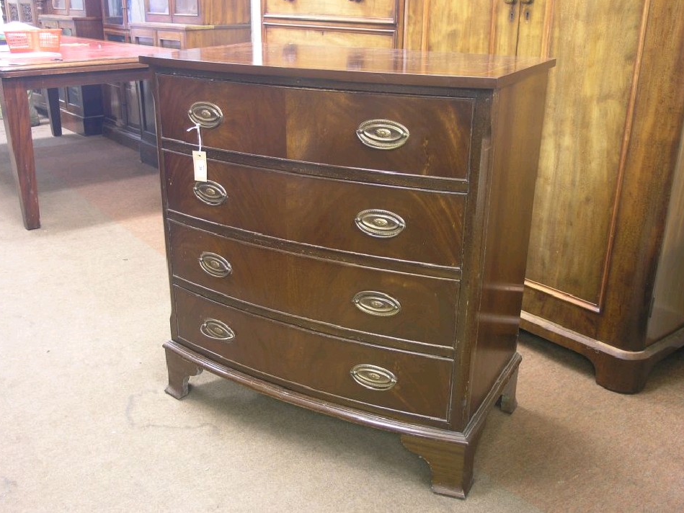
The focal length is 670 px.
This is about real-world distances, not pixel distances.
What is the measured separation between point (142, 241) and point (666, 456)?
2.25 meters

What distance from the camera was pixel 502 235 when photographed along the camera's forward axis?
1448 millimetres

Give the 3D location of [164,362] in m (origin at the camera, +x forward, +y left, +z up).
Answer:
(2.04, 0.54, -0.32)

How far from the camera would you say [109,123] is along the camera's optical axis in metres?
4.97

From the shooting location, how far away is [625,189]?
1.76 m

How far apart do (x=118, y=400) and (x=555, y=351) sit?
1.32 meters

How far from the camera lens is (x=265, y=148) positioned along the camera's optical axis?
143 cm

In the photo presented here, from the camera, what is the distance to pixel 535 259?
203cm

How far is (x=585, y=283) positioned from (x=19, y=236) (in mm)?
2464

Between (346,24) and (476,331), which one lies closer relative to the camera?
(476,331)

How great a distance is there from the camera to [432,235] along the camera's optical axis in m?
1.32

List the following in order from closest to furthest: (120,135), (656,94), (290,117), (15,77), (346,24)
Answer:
1. (290,117)
2. (656,94)
3. (346,24)
4. (15,77)
5. (120,135)

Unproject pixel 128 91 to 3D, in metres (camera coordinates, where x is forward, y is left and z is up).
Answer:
(4.52, 1.45, 1.13)

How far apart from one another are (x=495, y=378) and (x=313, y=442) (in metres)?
0.48

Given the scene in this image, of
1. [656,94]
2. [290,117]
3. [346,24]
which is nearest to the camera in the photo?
[290,117]

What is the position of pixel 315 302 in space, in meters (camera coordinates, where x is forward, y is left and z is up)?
(1.50, 0.06, -0.10)

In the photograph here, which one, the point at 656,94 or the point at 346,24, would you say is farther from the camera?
the point at 346,24

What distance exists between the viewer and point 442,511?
1.46 metres

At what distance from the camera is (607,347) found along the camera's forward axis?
1.90 m

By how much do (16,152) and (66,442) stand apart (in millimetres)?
1854

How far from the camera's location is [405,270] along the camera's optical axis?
1.37 meters

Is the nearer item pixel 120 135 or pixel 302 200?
pixel 302 200

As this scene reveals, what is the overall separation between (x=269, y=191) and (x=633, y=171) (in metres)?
0.96
